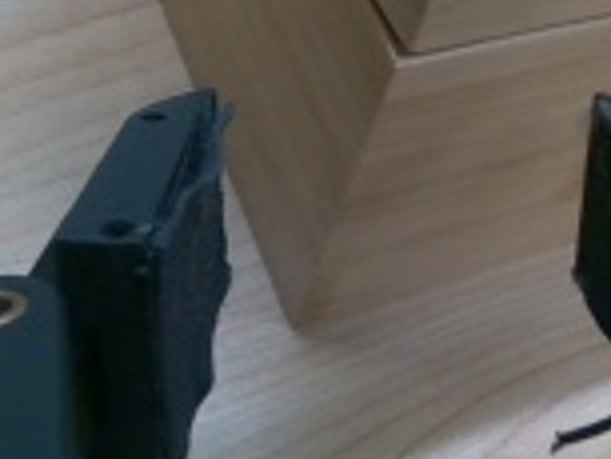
What's the distance to pixel (549, 337) from the camera position (inches)? Format: JSON
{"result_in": 6.4}

which is deeper pixel (329, 89) or pixel (417, 337)
Format: JSON
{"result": "pixel (417, 337)"}

I need to know which is nearer the camera, pixel (361, 145) or pixel (9, 217). Format: JSON
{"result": "pixel (361, 145)"}

Work out how far pixel (313, 357) is from the camera's viewpoint. (in inches) Format: JSON
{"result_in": 6.1}

